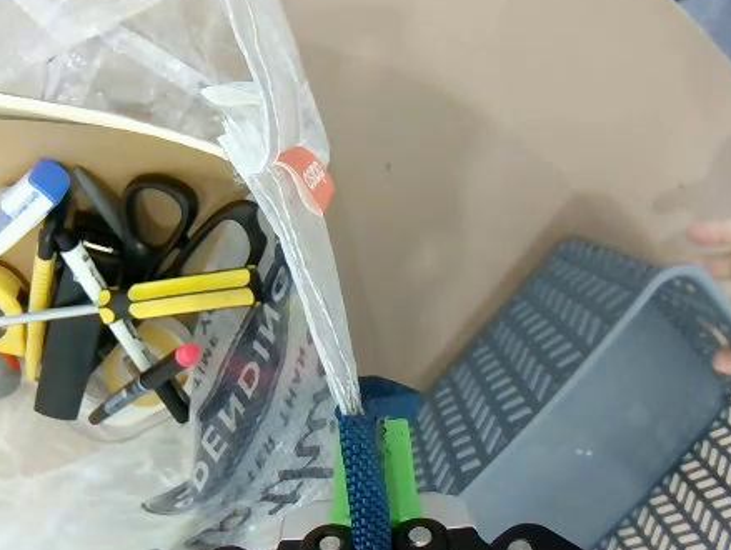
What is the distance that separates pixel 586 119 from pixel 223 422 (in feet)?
0.942

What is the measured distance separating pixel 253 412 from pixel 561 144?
0.886 feet

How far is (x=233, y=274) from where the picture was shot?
16.9 centimetres

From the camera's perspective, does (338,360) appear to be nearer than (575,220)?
Yes

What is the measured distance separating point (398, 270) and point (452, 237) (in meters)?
0.038

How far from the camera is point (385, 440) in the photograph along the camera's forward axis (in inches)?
4.72

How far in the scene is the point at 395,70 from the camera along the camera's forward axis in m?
0.344

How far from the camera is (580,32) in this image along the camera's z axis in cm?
33.9

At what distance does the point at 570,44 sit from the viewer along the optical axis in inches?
13.40

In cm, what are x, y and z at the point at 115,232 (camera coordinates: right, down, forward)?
(-7.8, -1.4, 17.9)

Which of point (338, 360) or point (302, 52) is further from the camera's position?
point (302, 52)

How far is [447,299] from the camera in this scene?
0.371 metres

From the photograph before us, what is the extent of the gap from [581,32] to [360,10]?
5.33 inches

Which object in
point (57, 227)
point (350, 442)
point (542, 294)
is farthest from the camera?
point (542, 294)

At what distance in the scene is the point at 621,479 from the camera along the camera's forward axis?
1.285ft

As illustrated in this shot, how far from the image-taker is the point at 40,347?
201mm

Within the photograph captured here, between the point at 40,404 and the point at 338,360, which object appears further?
the point at 40,404

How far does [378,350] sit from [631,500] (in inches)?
8.75

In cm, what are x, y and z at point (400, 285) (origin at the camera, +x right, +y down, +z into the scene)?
(2.2, 0.6, 36.9)

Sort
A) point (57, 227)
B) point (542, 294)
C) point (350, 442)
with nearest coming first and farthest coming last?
point (350, 442) → point (57, 227) → point (542, 294)

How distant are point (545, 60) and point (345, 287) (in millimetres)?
185

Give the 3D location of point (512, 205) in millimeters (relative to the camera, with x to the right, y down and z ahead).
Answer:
(89, -42, 361)

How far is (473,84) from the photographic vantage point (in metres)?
0.346
